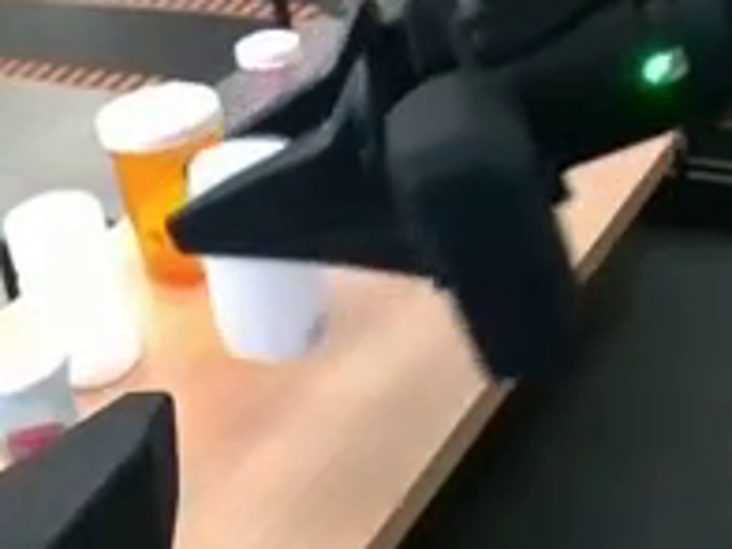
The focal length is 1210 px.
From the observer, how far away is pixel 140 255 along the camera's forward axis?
480mm

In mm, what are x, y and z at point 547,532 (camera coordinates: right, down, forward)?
(57, 81, 387)

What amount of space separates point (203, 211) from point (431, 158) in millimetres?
99

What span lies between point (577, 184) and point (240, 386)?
16.7 centimetres

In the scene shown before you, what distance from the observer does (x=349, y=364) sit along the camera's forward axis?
0.404 m

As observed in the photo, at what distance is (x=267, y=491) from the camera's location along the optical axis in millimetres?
356

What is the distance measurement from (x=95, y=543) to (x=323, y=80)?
272 mm

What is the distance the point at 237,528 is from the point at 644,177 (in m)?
0.232

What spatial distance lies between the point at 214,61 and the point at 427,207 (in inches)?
107.91

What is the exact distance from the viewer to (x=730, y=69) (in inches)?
11.65

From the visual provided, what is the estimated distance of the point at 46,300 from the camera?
1.283 ft

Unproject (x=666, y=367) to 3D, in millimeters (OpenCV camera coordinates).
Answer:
(111, 34, 449)

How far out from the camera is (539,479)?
16.04 inches

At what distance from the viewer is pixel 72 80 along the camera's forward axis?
294.2cm

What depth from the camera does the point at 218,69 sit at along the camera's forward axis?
2.889 metres

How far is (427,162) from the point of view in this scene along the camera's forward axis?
0.245 m

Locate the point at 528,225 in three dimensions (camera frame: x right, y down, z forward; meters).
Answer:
(0.033, -0.010, 0.249)
